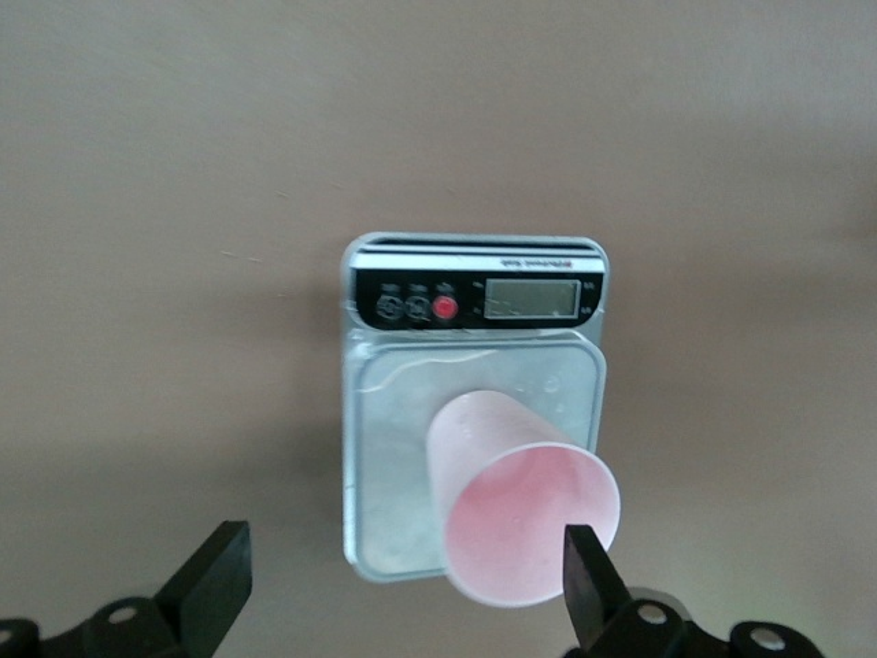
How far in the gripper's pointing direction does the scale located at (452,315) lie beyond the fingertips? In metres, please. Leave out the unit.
0.126

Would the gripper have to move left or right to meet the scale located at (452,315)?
right

